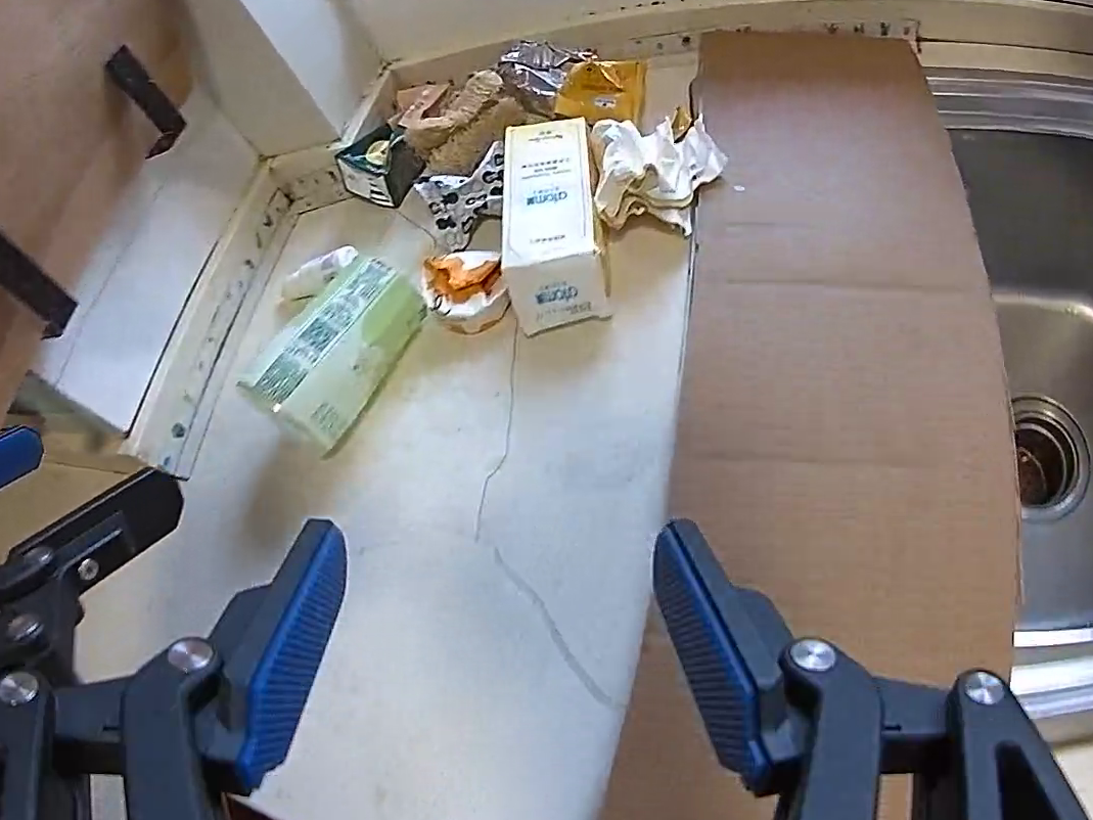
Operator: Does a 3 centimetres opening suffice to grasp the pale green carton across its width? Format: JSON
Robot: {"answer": false}
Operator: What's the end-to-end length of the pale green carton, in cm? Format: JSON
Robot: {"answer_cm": 10.4}
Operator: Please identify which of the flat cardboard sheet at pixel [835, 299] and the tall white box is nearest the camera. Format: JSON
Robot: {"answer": "flat cardboard sheet"}
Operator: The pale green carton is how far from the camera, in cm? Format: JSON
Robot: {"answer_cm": 32.2}
